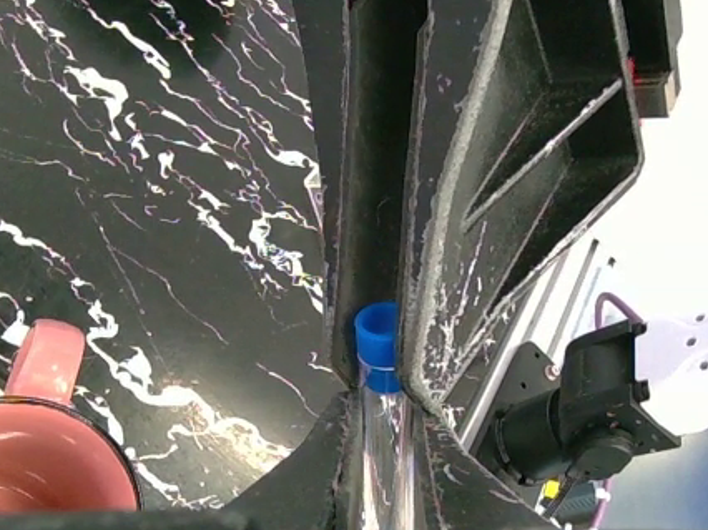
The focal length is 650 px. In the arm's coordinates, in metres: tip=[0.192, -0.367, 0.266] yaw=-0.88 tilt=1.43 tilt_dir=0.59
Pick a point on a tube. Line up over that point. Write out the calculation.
Tube: pixel (389, 479)
Going straight down, the gripper lands at: (392, 415)
Error right in the picture ≈ -0.003 m
Error up in the picture ≈ -0.017 m
Picture right, in the arm's axes = (cos(yaw), sin(yaw)) = (cos(-0.88), sin(-0.88)) = (0.637, -0.771)
Picture up, in the arm's axes = (-sin(yaw), cos(yaw)) = (0.771, 0.637)
Move = error right · picture right + error up · picture up = -0.003 · (0.637, -0.771) + (-0.017) · (0.771, 0.637) = (-0.015, -0.009) m
Goal = tip + move = (0.192, -0.367) + (-0.015, -0.009) = (0.177, -0.376) m
Length of the move = √((-0.015)² + (-0.009)²) = 0.017 m
Lined up to begin with (within 0.02 m)? 0.017 < 0.02, so yes
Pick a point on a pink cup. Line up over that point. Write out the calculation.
Pink cup: pixel (12, 454)
Going straight down, the gripper lands at: (392, 415)
Error right in the picture ≈ -0.064 m
Error up in the picture ≈ 0.020 m, ignoring height (the point only appears below the landing spot because of the viewpoint)
Picture right, in the arm's axes = (cos(yaw), sin(yaw)) = (cos(-0.88), sin(-0.88)) = (0.637, -0.771)
Picture up, in the arm's axes = (-sin(yaw), cos(yaw)) = (0.771, 0.637)
Move = error right · picture right + error up · picture up = -0.064 · (0.637, -0.771) + 0.020 · (0.771, 0.637) = (-0.025, 0.062) m
Goal = tip + move = (0.192, -0.367) + (-0.025, 0.062) = (0.167, -0.305) m
Length of the move = √((-0.025)² + 0.062²) = 0.067 m
Lined up to begin with (within 0.02 m)? 0.067 ≥ 0.02, so no
